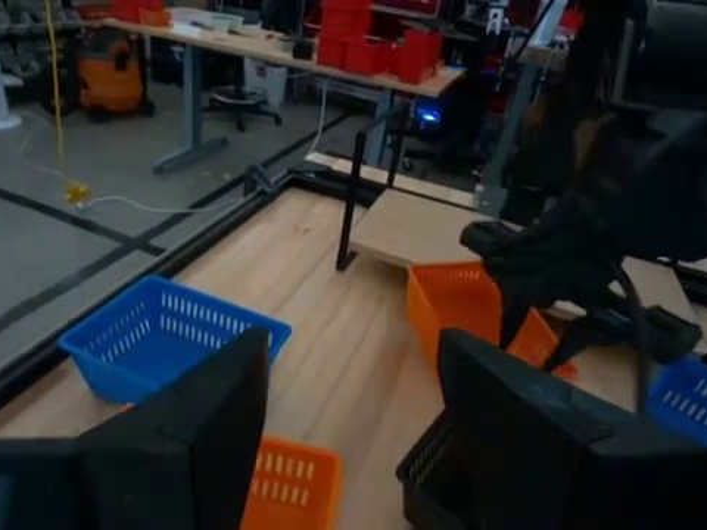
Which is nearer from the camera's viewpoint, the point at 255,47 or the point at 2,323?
the point at 2,323

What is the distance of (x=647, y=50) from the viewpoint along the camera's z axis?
311 millimetres

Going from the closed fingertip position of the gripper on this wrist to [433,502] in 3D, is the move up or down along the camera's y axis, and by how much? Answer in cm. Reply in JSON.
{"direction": "down", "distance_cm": 13.8}

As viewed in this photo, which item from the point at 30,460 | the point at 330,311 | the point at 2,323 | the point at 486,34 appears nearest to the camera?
the point at 30,460

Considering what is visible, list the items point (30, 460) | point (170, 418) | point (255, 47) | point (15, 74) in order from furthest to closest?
point (15, 74) > point (255, 47) > point (170, 418) > point (30, 460)

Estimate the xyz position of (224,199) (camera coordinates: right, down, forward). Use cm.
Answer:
(-72.5, -36.7, 263.3)

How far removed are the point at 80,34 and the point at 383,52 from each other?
101.89 inches

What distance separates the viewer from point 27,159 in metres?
2.641

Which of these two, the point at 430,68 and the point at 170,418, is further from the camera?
the point at 430,68

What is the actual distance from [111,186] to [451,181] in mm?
2190

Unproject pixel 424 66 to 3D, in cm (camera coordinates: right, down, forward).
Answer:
(31.8, -89.3, 218.0)

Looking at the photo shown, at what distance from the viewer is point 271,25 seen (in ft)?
11.596

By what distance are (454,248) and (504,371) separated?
54.2 cm

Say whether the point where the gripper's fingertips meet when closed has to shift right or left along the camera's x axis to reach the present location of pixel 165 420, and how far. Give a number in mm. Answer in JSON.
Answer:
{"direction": "left", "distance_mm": 27}

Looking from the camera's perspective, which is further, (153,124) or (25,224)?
(153,124)

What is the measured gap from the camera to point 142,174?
2729 mm

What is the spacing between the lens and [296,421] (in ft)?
1.303

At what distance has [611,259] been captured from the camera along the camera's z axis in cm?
33.5

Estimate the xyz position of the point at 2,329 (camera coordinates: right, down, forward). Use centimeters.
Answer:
(-119.7, 21.9, 152.6)

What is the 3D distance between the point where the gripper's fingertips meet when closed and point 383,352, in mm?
390

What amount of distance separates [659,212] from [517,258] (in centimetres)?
9.6

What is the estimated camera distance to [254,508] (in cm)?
32.5

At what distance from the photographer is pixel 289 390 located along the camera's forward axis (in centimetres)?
42.4

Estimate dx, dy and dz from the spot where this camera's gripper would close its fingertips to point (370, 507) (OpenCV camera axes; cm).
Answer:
(1.0, 15.6, 23.6)

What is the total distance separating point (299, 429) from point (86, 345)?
18.8 centimetres

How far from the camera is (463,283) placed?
0.539 metres

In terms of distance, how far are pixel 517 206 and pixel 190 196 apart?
7.329 ft
